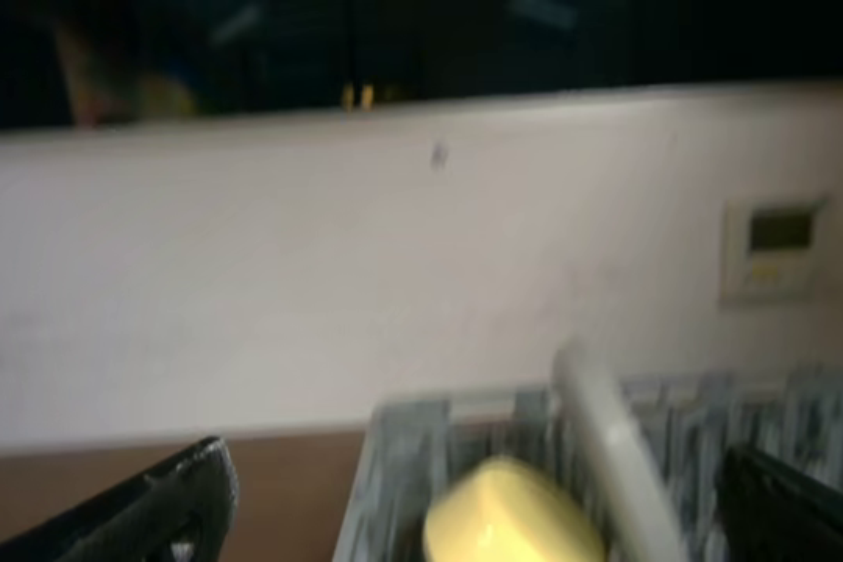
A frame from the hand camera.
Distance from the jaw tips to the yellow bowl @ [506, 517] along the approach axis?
In the pointing direction, the distance still to close between the jaws and the yellow bowl @ [506, 517] is 5.2 inches.
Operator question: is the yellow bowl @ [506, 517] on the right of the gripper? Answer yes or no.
Yes.
